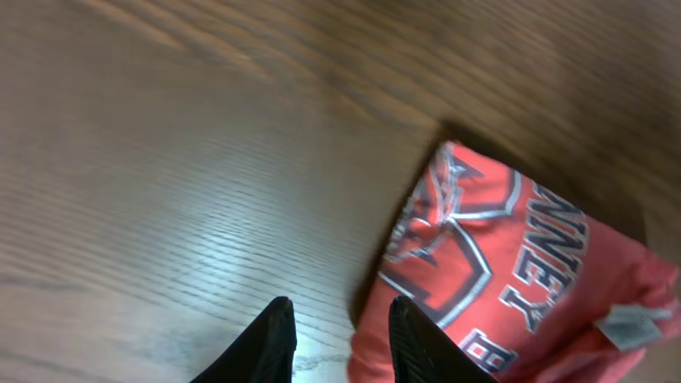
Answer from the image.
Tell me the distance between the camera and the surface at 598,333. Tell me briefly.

Looks like 24.0 cm.

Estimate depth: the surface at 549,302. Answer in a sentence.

The surface at 549,302 sits about 23.1 cm away.

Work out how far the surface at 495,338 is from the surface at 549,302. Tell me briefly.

~4.6 cm

